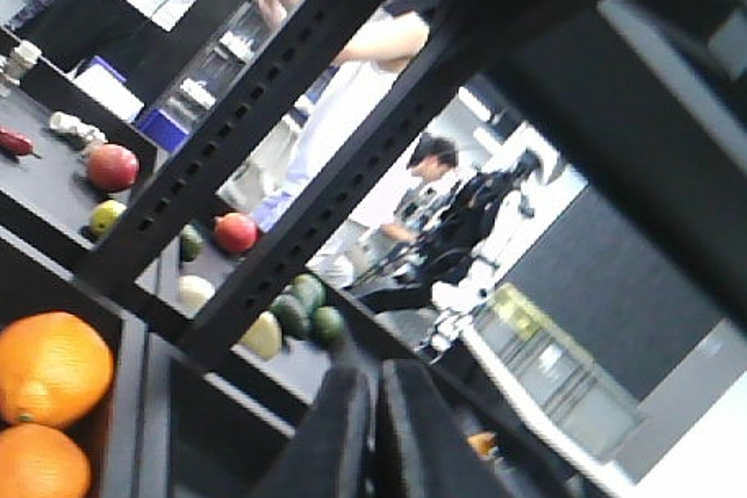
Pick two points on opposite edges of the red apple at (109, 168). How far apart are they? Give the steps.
True size: about 7.9 cm
Edge pixels: (87, 168), (138, 168)
Apparent size = 138 - 87 = 51 px
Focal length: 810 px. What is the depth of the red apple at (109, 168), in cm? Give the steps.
Depth = focal length * true size / apparent size = 810 * 7.9 / 51 = 125.5 cm
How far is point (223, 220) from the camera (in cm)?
156.3
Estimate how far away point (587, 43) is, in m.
1.07
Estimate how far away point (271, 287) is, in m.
0.85
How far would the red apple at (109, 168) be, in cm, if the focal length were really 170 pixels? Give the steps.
Depth = focal length * true size / apparent size = 170 * 7.9 / 51 = 26.3 cm
